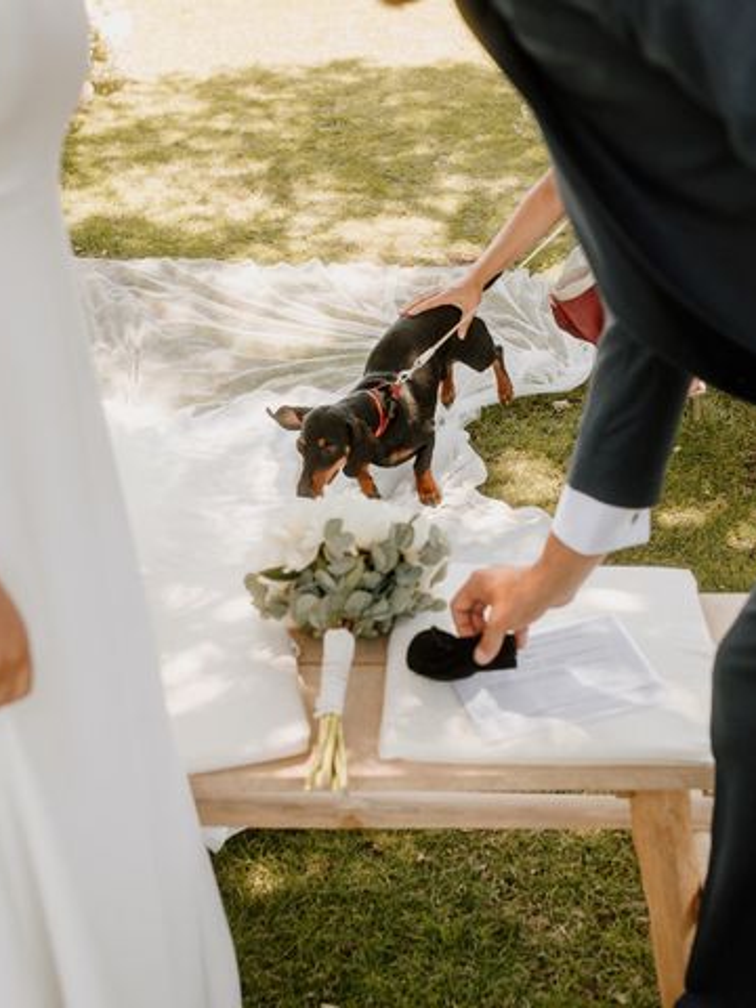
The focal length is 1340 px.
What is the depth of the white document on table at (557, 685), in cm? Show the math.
Opposite edges: (463, 708), (642, 652)
Physical span ≈ 33.7 cm
Span in pixels = √((642 − 463)² + (708 − 652)²) = 188 px
Distance from the camera = focal length × physical span / span in pixels = 1340 × 33.7 / 188 = 240.2 cm
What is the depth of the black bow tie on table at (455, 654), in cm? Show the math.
Opposite edges: (406, 650), (517, 662)
Physical span ≈ 20.2 cm
Span in pixels = √((517 − 406)² + (662 − 650)²) = 112 px
Distance from the camera = focal length × physical span / span in pixels = 1340 × 20.2 / 112 = 241.7 cm
